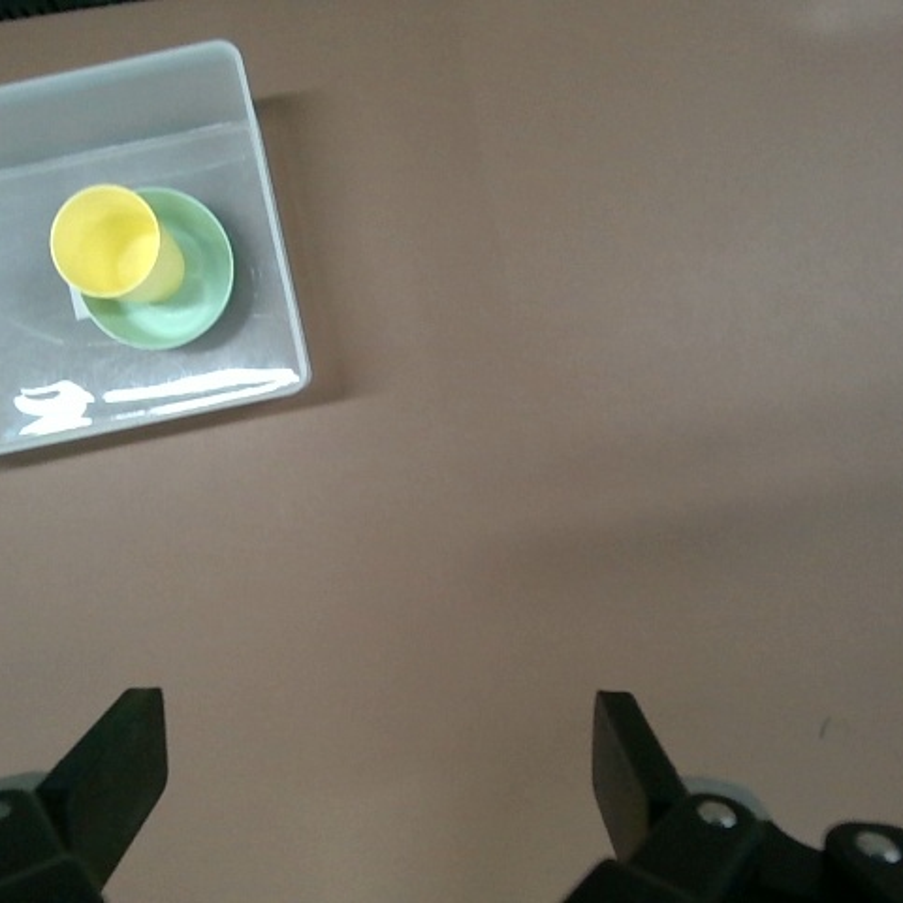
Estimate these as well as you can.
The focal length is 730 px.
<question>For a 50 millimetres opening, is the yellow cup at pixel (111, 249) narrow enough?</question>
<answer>no</answer>
